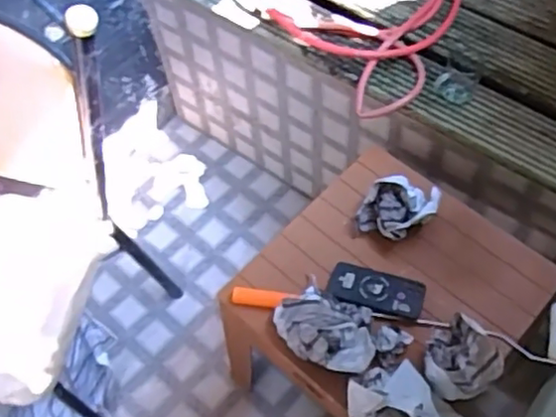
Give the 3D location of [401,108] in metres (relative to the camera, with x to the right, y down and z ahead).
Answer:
(0.252, -0.203, 1.323)

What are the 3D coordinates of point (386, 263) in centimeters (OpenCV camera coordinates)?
(20.5, 10.4, 122.6)

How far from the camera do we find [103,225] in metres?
1.287

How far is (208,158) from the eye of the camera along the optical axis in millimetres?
1951

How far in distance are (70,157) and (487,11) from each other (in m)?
0.943

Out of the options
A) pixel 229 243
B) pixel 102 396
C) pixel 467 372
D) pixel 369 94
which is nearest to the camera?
pixel 467 372

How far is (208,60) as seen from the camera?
1653mm

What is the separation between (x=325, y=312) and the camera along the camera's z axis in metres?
1.063

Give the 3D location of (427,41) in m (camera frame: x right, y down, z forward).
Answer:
(0.321, -0.359, 1.393)

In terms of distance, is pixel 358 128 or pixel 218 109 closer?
pixel 358 128

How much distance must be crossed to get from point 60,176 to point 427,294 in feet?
2.281

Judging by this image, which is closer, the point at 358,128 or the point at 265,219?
the point at 358,128

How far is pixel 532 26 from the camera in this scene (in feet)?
4.623

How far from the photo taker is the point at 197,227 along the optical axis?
1.807 m

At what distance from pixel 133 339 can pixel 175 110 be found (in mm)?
690

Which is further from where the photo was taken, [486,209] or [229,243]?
[229,243]

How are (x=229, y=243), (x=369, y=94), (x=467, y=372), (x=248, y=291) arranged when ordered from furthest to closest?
(x=229, y=243) > (x=369, y=94) > (x=248, y=291) > (x=467, y=372)

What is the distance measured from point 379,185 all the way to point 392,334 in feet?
0.932

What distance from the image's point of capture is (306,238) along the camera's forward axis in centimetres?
126.4

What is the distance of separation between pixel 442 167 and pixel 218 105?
69.0 centimetres

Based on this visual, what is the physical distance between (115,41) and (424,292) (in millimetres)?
969

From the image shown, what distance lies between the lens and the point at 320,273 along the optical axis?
121.9 centimetres

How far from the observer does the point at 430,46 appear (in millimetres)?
1389
